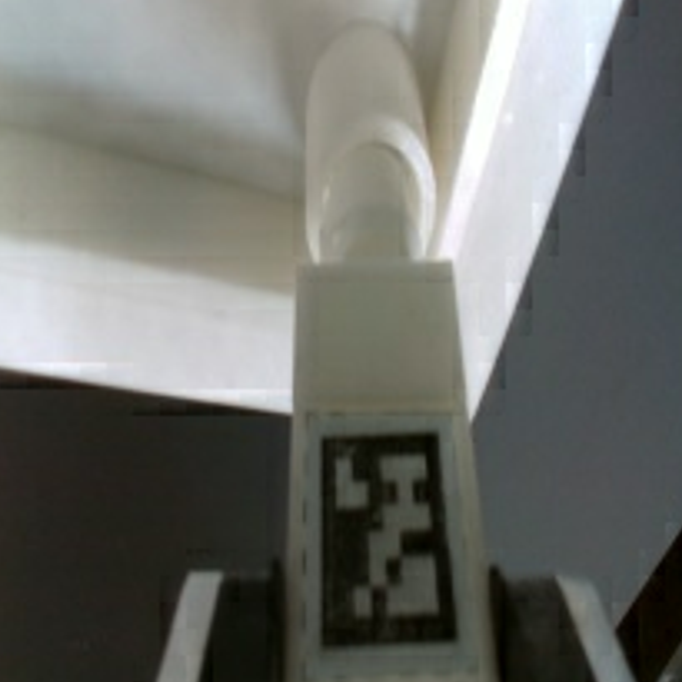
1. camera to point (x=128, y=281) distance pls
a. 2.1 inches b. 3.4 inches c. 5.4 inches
c. 5.4 inches
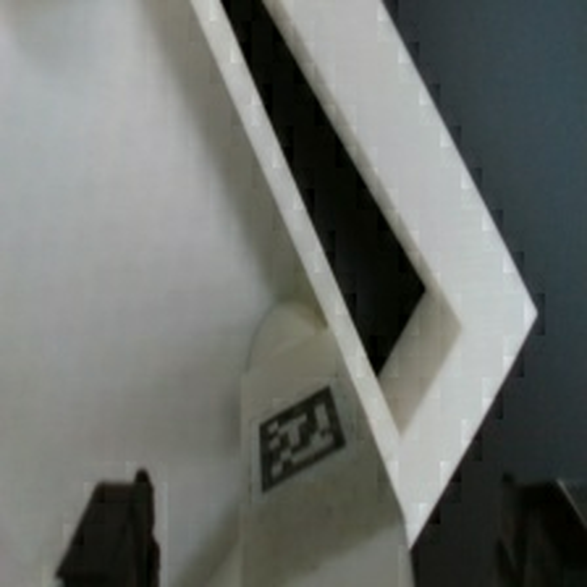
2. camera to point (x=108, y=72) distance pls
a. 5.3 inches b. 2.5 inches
a. 5.3 inches
